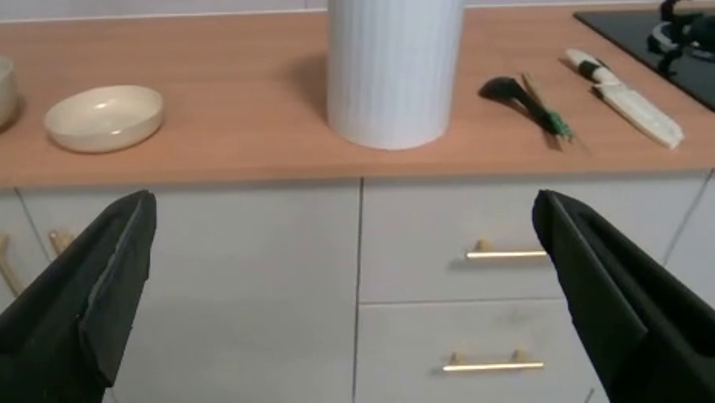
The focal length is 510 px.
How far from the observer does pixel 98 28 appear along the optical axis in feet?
2.984

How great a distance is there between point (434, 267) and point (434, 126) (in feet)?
0.610

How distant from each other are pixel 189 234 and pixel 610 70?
0.607 m

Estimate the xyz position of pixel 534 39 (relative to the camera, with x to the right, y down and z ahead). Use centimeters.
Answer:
(27.9, -25.5, 83.9)

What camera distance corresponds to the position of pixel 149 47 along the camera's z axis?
81.7 centimetres

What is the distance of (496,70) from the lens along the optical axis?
0.727 m

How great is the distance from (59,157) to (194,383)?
41.7cm

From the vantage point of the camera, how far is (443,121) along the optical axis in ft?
1.820

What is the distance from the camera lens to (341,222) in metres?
0.581

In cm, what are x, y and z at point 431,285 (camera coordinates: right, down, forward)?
(9.3, 10.8, 65.7)

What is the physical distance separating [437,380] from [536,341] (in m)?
0.157

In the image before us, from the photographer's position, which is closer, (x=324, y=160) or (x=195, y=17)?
(x=324, y=160)

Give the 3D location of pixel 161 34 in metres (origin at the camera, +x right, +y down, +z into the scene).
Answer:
(-0.342, -0.292, 0.872)

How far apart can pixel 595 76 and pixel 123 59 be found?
679mm

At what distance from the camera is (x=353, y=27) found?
48.7cm

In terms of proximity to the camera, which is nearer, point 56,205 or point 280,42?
point 56,205

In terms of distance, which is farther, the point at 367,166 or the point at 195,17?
the point at 195,17

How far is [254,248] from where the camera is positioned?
59.6 cm

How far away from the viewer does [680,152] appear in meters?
0.566

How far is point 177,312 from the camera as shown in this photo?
0.661 meters

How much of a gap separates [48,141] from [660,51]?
0.845m
